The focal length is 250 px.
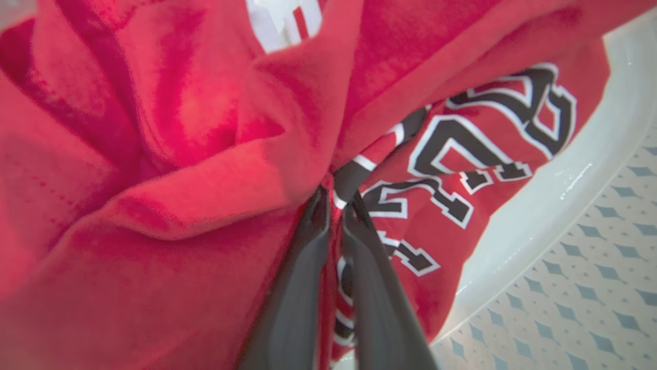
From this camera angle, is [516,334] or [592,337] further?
[516,334]

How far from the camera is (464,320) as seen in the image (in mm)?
148

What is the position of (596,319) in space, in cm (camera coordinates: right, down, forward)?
(12.4, 6.7, 10.8)

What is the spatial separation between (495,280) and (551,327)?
3.3 cm

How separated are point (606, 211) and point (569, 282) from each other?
0.04 m

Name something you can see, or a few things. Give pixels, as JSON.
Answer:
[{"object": "lettered garment", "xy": [462, 154]}]

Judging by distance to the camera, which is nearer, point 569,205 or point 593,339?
point 593,339

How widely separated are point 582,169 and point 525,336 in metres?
0.10

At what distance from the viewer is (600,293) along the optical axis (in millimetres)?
113

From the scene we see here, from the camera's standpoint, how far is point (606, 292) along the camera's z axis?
0.366ft

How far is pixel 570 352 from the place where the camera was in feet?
0.35

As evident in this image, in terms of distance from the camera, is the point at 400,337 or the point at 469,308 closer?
the point at 400,337

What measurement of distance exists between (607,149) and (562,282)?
8.2 cm

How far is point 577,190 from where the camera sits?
0.14 metres

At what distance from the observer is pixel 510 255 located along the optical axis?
0.15 meters

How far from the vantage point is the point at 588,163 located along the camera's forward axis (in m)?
0.14

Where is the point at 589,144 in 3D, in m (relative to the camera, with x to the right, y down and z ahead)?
(0.152, -0.019, 0.140)

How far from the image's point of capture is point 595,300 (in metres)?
0.11
